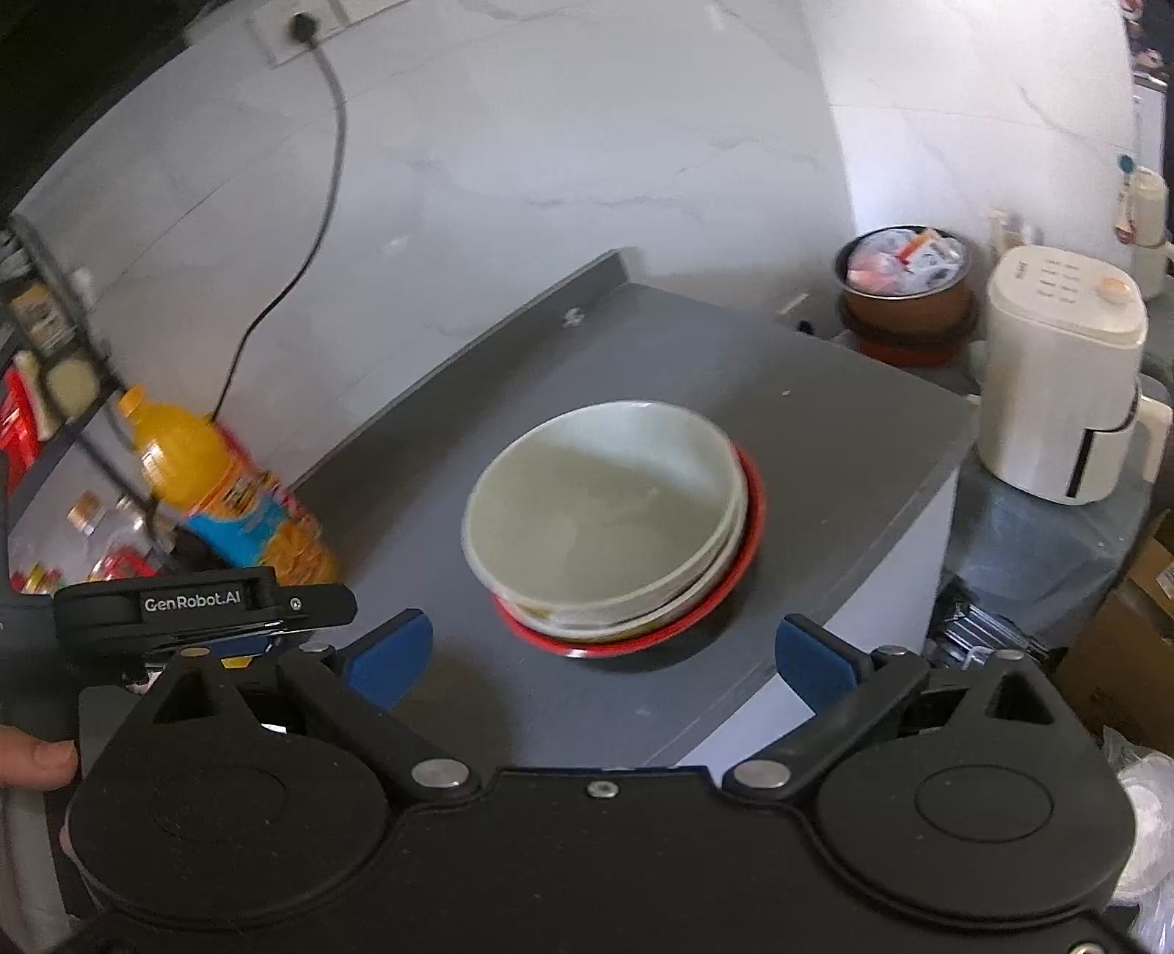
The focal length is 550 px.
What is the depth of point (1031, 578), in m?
0.531
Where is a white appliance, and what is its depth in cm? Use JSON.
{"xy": [1065, 405], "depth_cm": 40.6}
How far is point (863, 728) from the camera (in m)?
0.063
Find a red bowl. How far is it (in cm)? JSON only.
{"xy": [756, 514], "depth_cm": 27.2}
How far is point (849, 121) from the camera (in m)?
0.747
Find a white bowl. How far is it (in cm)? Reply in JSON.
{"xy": [605, 511], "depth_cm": 33.9}
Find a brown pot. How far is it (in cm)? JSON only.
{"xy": [931, 312], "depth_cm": 65.6}
